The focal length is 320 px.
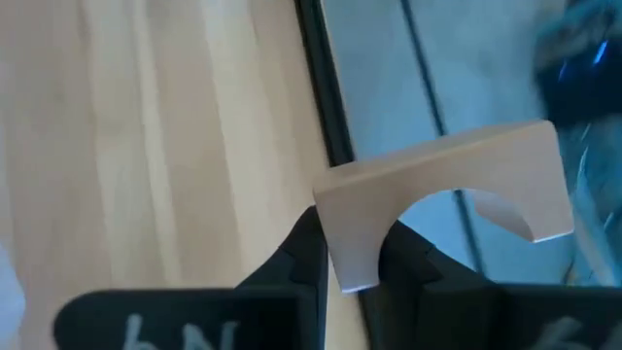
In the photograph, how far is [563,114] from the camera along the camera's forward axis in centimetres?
222.9

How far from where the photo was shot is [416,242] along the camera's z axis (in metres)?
0.08

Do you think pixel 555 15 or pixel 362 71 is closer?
pixel 362 71

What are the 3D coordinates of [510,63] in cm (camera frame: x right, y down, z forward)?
(139.7, -77.9, 219.1)

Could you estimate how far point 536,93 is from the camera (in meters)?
2.26

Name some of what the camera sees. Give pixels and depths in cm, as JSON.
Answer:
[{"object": "plain tan arch-shaped wooden block", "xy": [437, 167], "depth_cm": 8.1}]

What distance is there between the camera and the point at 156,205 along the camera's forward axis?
23.9 centimetres

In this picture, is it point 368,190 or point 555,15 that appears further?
point 555,15

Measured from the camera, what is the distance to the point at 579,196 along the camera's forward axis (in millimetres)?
2197

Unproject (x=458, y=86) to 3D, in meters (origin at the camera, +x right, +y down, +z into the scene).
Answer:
(0.861, -0.521, 1.845)

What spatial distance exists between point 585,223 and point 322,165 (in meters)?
2.67

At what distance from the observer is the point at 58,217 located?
0.689 feet

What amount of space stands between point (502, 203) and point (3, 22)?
32.1 centimetres

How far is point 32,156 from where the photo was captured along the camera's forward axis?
21.0 centimetres

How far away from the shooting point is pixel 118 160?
233 mm

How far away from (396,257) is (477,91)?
2.17m

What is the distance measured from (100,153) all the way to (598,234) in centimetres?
298.4

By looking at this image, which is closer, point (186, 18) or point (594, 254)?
point (186, 18)
